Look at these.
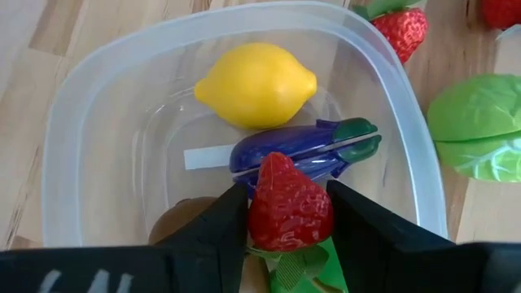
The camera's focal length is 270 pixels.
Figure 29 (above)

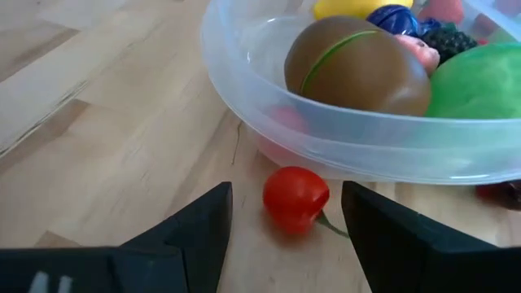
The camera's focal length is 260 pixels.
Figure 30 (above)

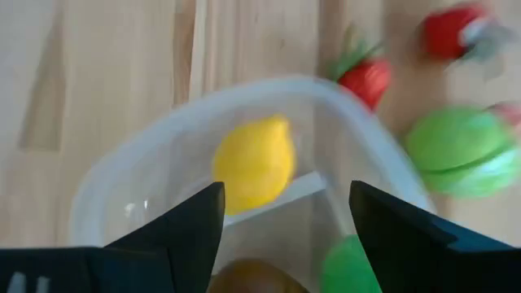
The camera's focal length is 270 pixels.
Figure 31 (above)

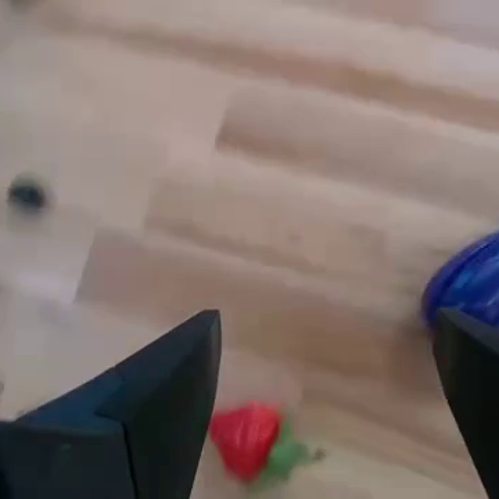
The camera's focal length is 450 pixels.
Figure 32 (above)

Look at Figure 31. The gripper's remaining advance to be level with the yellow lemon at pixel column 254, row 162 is 0.9 in.
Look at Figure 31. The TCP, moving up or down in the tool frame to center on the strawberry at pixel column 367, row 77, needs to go 1.6 in up.
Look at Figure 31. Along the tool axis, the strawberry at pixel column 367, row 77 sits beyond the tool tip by 2.3 in.
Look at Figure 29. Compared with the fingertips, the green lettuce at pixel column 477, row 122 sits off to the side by 3.2 in right.
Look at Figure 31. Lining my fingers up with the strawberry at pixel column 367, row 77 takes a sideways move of 1.9 in right.
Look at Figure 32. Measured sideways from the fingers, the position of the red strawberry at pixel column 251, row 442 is 1.0 in left.
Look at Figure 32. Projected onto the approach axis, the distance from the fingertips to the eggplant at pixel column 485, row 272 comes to 2.9 in.
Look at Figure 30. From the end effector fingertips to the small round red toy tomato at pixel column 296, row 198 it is 0.4 in.
